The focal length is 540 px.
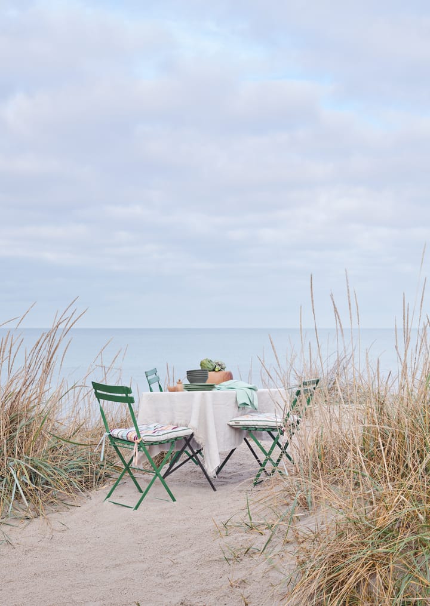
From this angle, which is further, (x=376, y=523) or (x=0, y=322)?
(x=0, y=322)

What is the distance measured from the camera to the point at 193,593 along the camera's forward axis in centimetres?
262

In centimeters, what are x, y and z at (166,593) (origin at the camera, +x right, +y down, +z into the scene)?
(-24, 144, 267)

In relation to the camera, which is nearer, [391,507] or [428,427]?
[391,507]

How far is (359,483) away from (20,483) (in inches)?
95.1

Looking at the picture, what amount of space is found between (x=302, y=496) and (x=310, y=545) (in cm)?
67

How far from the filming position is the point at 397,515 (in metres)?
2.14

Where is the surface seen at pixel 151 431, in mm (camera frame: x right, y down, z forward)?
(-500, 1019, 4281)

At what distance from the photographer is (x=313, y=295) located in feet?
10.1

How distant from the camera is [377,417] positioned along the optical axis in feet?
9.79

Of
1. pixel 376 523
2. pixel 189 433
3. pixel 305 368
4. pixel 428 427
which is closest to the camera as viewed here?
pixel 376 523

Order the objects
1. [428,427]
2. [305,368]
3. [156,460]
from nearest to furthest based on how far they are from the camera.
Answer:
[428,427] < [305,368] < [156,460]

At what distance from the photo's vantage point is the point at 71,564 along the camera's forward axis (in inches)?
125

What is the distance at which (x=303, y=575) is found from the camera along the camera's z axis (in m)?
2.18

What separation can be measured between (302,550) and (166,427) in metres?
2.14

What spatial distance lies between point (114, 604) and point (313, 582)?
1066 mm

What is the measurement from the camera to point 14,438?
4.06m

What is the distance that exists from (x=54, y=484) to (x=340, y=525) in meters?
2.56

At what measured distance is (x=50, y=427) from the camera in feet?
14.5

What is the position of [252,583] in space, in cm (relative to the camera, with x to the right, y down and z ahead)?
(18, 134, 257)

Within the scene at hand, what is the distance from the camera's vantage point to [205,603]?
251 centimetres

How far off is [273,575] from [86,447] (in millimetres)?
2670
